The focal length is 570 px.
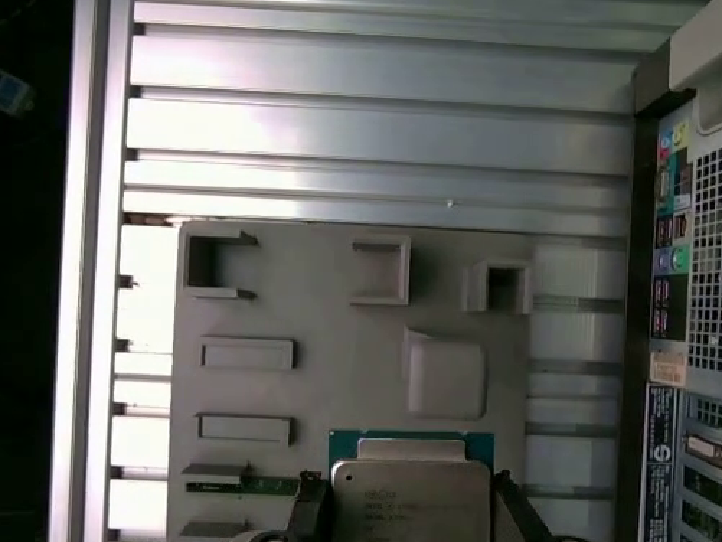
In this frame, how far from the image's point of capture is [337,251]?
349 millimetres

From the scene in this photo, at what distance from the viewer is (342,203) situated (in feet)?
1.175

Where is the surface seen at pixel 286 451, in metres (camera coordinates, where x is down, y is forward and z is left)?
(0.110, 0.343, 0.046)

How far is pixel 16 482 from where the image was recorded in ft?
3.789

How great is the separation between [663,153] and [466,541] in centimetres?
27.7

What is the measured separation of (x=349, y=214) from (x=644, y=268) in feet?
0.595

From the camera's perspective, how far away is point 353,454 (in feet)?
0.492

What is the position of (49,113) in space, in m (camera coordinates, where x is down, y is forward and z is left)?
(-0.321, 1.197, 0.635)

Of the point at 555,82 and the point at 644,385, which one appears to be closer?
the point at 644,385

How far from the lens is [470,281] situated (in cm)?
33.3

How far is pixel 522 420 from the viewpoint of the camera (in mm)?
344

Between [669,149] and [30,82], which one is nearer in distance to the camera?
[669,149]

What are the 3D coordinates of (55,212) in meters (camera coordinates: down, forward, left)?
(-0.117, 1.181, 0.621)

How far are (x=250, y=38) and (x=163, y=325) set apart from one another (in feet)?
0.611

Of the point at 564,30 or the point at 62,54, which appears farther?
the point at 62,54

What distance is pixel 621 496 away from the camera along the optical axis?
1.078ft

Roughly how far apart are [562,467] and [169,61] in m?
0.353

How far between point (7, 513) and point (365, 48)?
1249mm

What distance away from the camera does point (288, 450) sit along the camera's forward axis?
1.126 feet

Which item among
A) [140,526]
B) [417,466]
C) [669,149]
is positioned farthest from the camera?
[140,526]

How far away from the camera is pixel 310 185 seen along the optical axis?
0.359 meters

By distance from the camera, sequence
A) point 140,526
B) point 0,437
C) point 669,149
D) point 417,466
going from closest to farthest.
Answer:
point 417,466 → point 669,149 → point 140,526 → point 0,437

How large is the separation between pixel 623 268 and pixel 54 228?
1.145m
